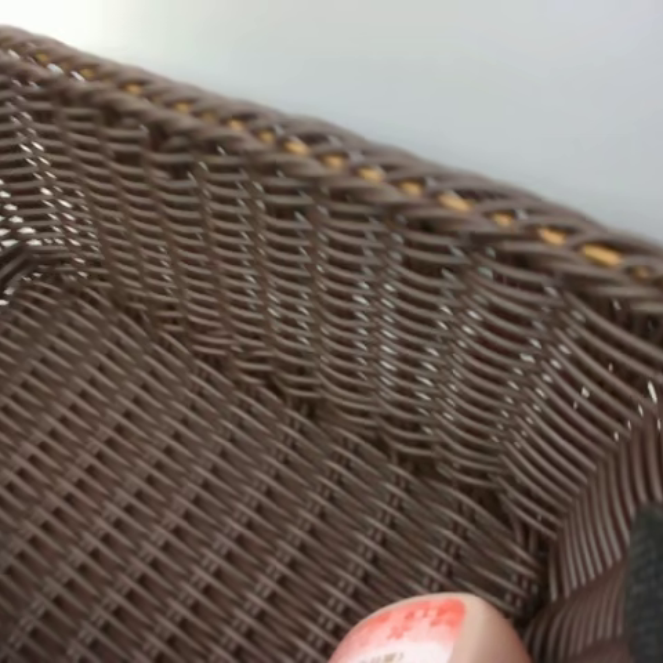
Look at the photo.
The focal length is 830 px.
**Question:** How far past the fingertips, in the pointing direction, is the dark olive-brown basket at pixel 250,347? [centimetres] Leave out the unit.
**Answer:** 16.0

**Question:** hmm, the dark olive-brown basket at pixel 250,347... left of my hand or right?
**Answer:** left

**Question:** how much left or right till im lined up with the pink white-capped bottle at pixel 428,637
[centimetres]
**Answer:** 3.1 right

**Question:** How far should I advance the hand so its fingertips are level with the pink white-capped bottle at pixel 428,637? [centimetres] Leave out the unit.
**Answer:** 5.5

